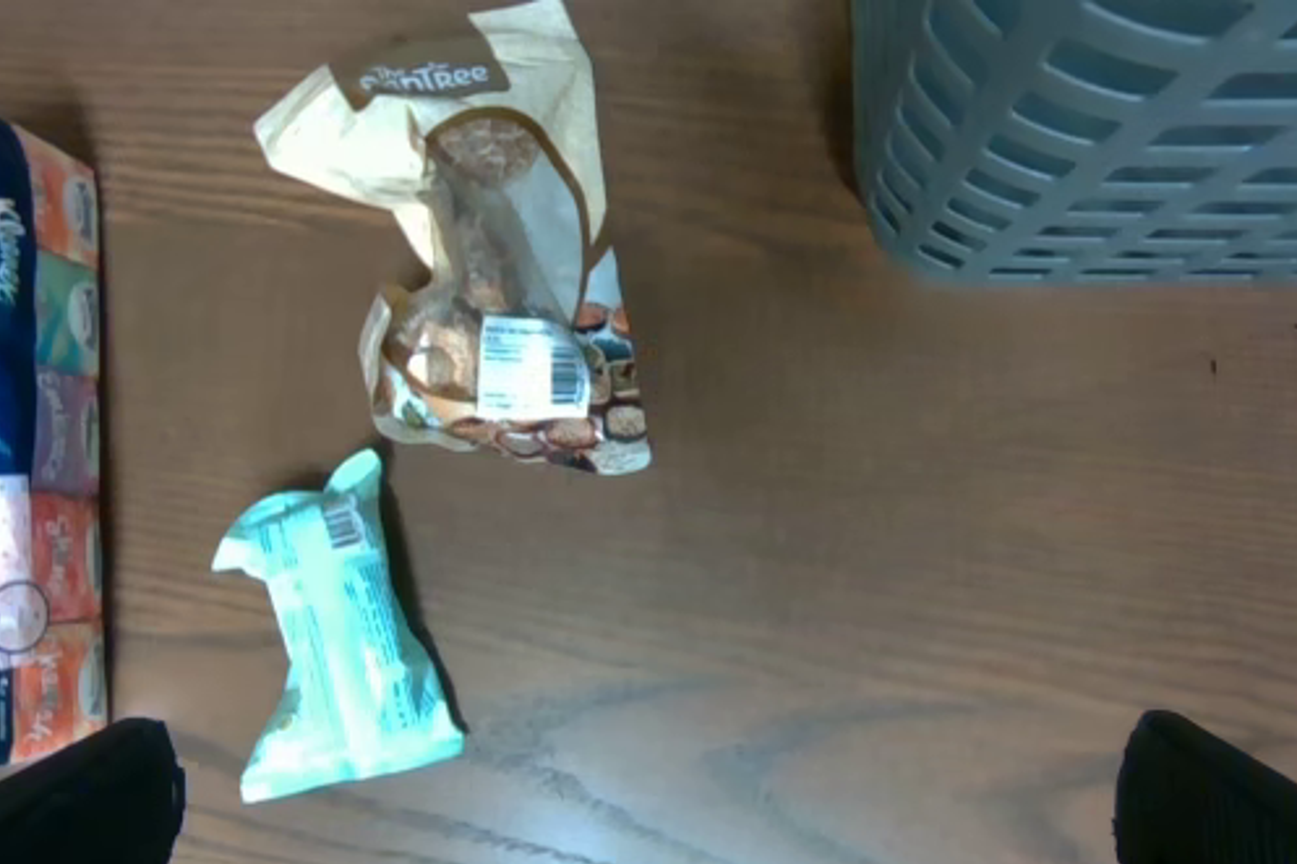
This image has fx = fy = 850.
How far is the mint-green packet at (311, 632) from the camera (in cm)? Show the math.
Physical size ≈ 11.7 cm
Endpoints: (272, 498), (355, 778)
Size in the image = √((355 − 272)² + (778 − 498)²) = 292 px
Distance from the camera = focal length × physical size ÷ size in the image = 850 × 11.7 ÷ 292 = 34.1 cm
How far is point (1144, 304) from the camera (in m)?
0.348
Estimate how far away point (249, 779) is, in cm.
33.1
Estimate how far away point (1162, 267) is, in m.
0.306
